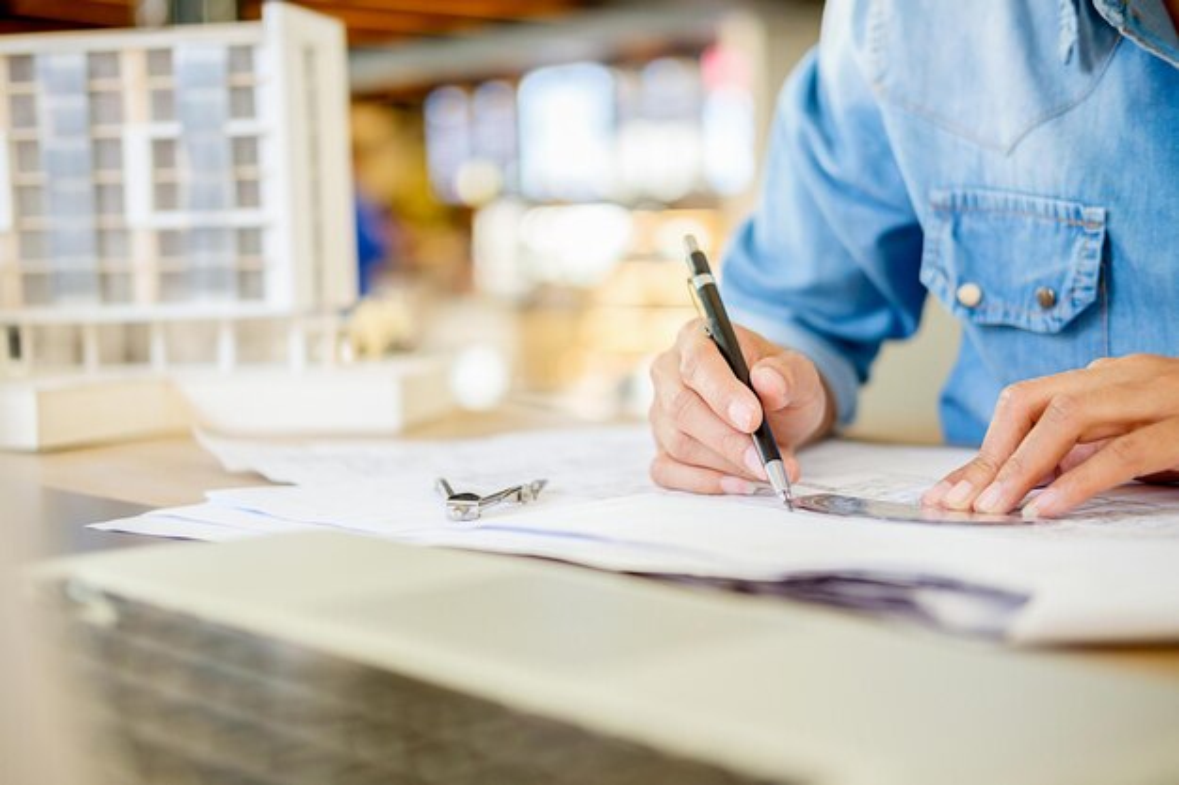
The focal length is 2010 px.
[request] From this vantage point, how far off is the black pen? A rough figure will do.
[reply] approx. 949mm
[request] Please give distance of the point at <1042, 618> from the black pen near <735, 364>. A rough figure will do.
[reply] approx. 302mm
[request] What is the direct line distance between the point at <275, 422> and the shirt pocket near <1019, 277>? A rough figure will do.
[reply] approx. 451mm
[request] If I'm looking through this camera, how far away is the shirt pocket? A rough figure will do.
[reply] approx. 1087mm
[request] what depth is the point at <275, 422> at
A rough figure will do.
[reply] approx. 1219mm
